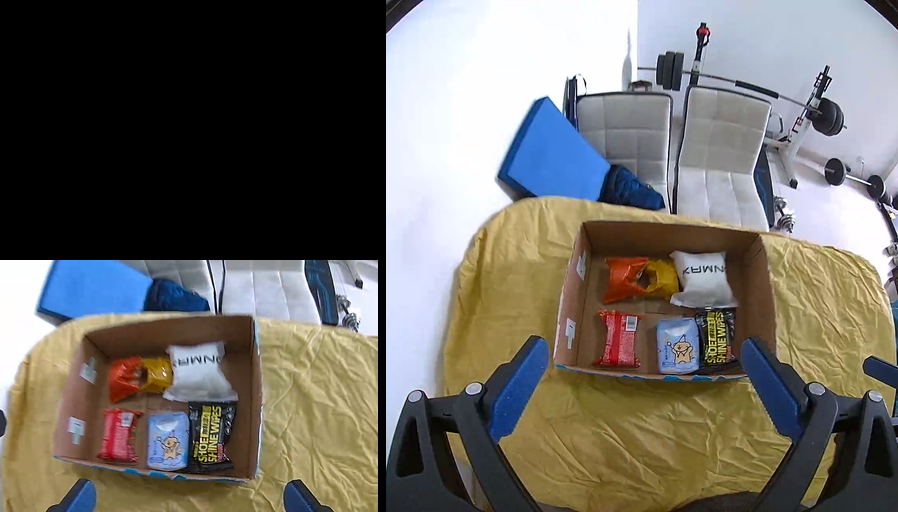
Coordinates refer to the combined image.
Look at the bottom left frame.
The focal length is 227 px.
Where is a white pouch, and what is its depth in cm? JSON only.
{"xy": [200, 374], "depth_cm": 36.3}
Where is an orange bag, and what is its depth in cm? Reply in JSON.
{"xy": [124, 378], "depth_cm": 40.9}
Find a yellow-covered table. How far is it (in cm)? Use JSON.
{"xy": [338, 424], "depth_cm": 35.4}
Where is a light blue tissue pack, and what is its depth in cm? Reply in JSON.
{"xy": [168, 443], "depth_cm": 37.6}
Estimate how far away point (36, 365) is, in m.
0.507
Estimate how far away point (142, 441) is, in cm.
41.8
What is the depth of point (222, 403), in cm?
38.3
